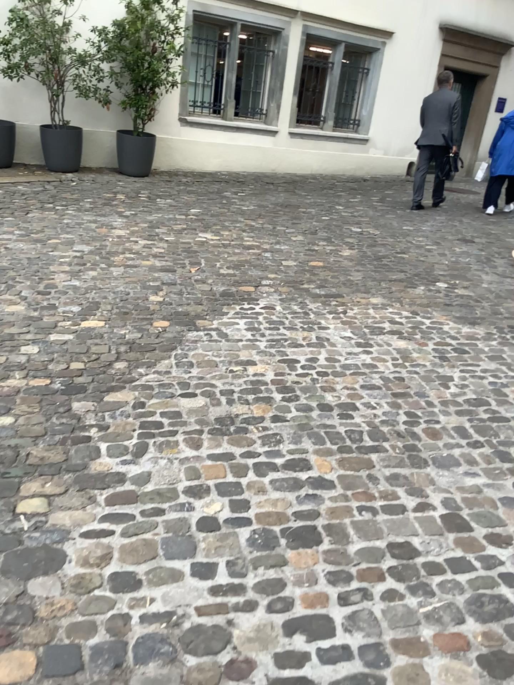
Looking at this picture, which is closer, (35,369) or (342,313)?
(35,369)

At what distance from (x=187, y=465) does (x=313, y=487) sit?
463 mm

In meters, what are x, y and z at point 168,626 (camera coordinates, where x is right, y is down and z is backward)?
(-0.22, 0.75, -1.46)

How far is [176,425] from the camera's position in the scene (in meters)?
2.32

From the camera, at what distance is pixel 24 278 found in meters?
3.77

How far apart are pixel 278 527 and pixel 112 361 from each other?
134 centimetres

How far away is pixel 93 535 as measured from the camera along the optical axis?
173 cm

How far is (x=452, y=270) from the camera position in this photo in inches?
193

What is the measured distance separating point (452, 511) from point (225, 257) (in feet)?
10.2

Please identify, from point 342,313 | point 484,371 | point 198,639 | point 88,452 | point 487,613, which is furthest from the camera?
point 342,313

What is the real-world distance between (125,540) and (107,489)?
0.26 metres

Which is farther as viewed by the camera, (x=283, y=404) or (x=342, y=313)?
(x=342, y=313)

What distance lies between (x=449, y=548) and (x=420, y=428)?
2.39 feet

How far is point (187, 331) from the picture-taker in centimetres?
320

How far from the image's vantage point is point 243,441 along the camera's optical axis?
2.25 m

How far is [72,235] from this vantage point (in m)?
4.88

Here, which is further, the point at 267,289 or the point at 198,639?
the point at 267,289

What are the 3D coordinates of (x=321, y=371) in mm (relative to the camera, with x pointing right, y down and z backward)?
(331, 188, -2883)

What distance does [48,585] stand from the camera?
1.55 m

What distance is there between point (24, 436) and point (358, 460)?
130 cm

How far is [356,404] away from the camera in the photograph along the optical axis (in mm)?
2617

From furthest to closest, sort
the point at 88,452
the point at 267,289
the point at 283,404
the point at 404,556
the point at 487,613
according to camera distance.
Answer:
the point at 267,289 > the point at 283,404 > the point at 88,452 > the point at 404,556 > the point at 487,613

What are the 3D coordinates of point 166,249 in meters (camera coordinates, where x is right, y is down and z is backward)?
(-0.75, -0.72, -4.73)
